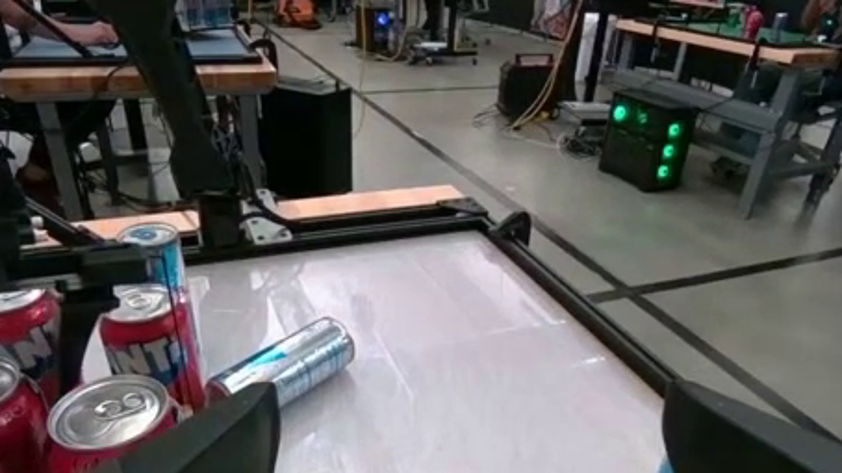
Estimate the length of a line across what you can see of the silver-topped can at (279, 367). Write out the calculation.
Physical span ≈ 4.8 cm
Edge pixels: (269, 348), (295, 397)
Apparent span = √((295 − 269)² + (397 − 348)²) = 55 px
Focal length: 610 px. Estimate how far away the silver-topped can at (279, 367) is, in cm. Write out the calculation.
Depth = focal length × physical span ÷ apparent span = 610 × 4.8 ÷ 55 = 53.2 cm
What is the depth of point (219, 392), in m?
0.487
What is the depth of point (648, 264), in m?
2.922
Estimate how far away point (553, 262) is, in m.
2.901
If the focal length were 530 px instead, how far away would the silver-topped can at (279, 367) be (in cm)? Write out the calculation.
Depth = focal length × physical span ÷ apparent span = 530 × 4.8 ÷ 55 = 46.3 cm
